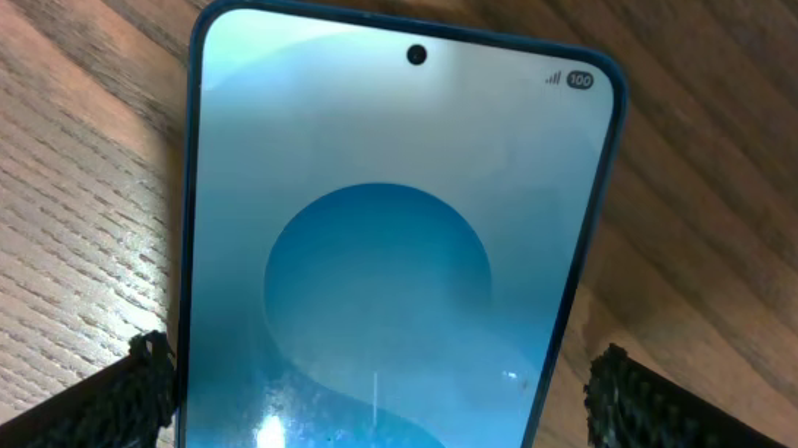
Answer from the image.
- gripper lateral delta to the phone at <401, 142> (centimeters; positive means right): +0.5
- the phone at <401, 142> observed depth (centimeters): 8.9
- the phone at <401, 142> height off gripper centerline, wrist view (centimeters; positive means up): +4.5
